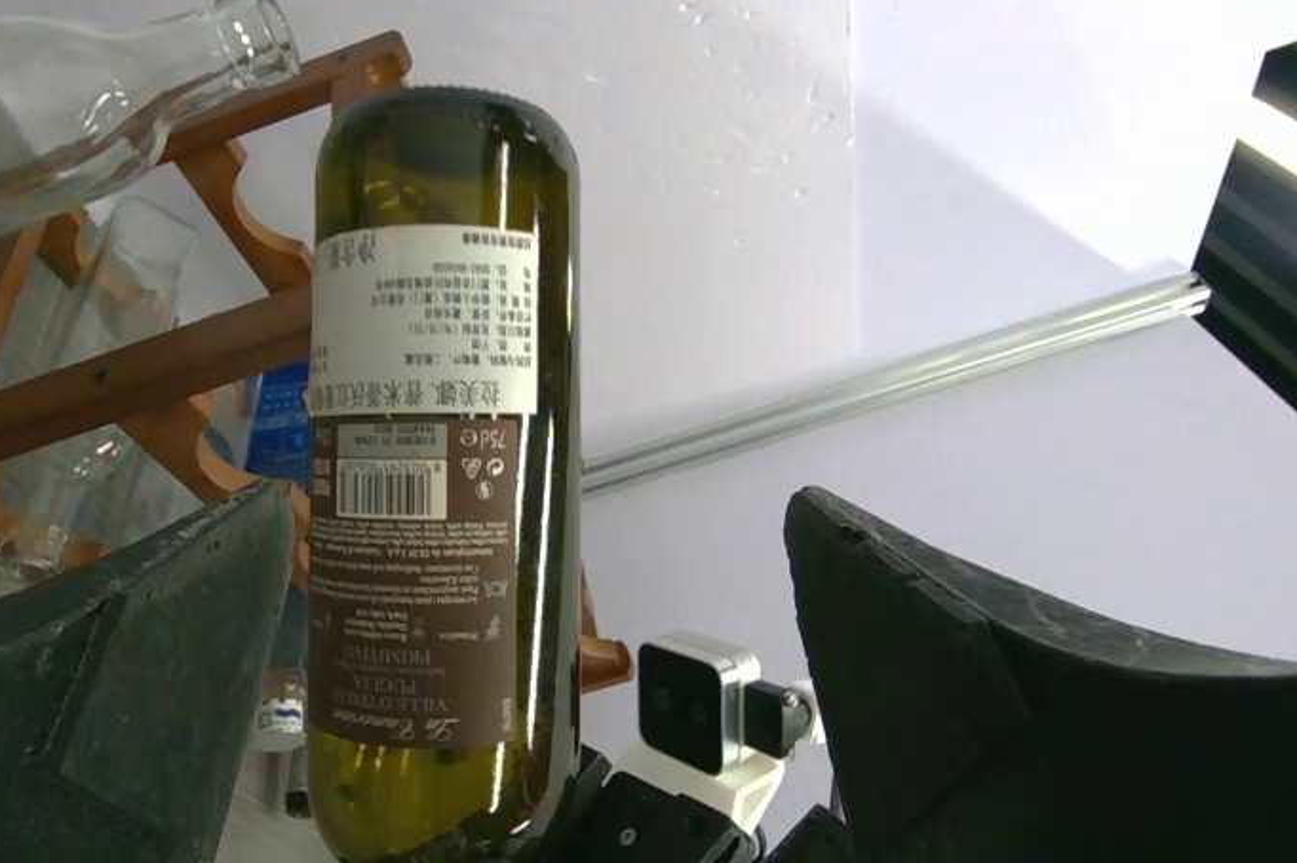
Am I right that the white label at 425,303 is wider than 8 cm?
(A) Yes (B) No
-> B
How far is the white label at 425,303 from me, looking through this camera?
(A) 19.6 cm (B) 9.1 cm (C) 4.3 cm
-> A
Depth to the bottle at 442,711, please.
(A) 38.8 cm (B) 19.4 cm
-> B
